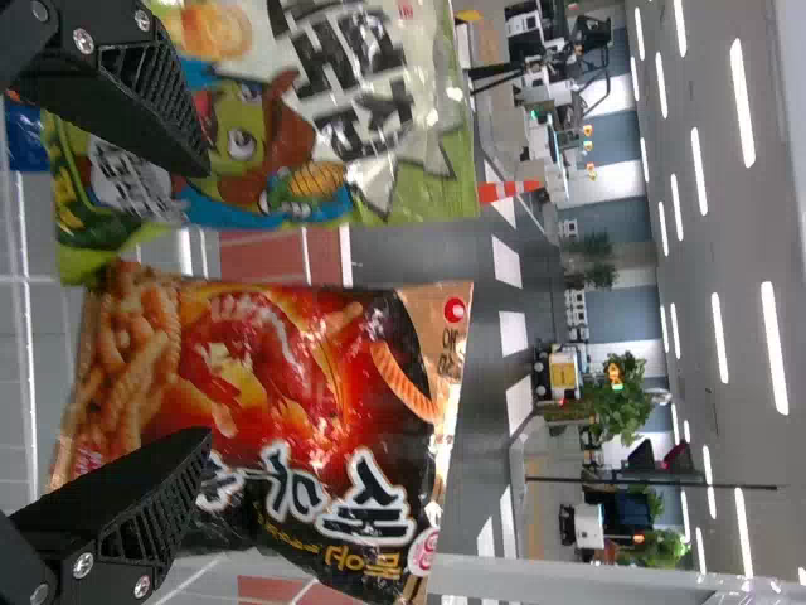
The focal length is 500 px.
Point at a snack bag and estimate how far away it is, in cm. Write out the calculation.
Position in the image: (323, 390)
Edges: (75, 390), (449, 448)
Size in the image = √((449 - 75)² + (448 - 390)²) = 378 px
True size ≈ 18.8 cm
Depth = focal length × true size / size in the image = 500 × 18.8 / 378 = 24.9 cm
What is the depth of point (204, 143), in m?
0.156
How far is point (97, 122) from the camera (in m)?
0.128
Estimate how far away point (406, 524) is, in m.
0.221
